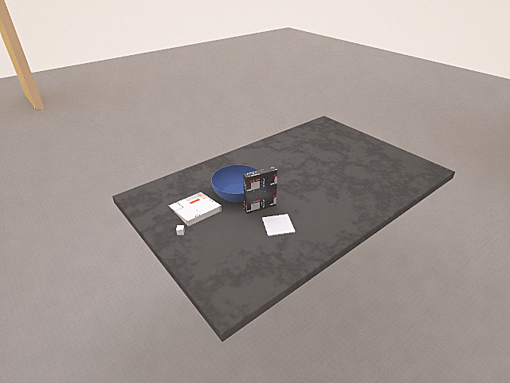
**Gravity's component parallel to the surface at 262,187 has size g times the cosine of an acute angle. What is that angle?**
0 deg

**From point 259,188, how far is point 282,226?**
124 millimetres

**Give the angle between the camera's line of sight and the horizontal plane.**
36 deg

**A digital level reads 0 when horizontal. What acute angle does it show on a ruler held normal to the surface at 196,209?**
81 deg

